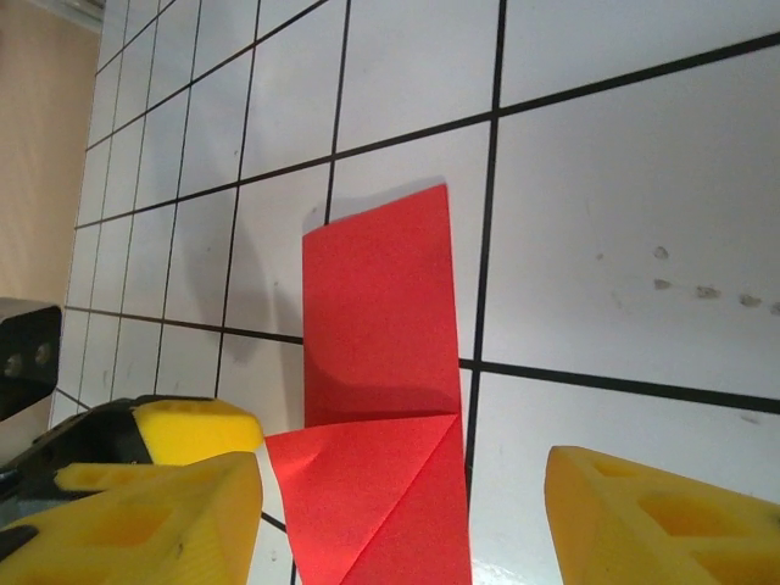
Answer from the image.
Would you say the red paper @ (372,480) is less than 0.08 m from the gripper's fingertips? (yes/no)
No
